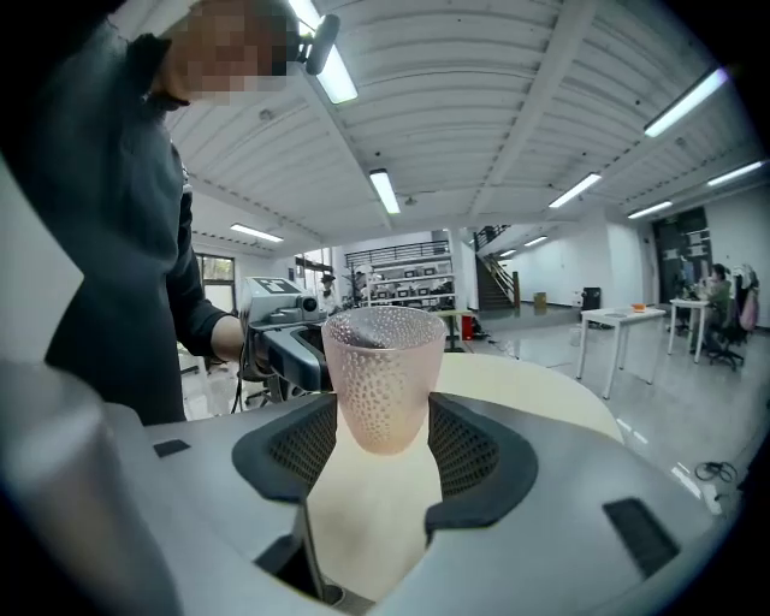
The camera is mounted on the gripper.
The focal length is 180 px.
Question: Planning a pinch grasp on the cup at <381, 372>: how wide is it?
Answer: roughly 0.062 meters

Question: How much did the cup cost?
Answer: The photo doesn't show what the cup cost, so I can't tell.

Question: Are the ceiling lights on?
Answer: Yes, they're lit.

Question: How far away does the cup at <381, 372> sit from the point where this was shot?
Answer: 0.093 meters.

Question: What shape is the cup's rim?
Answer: The cup's rim is round.

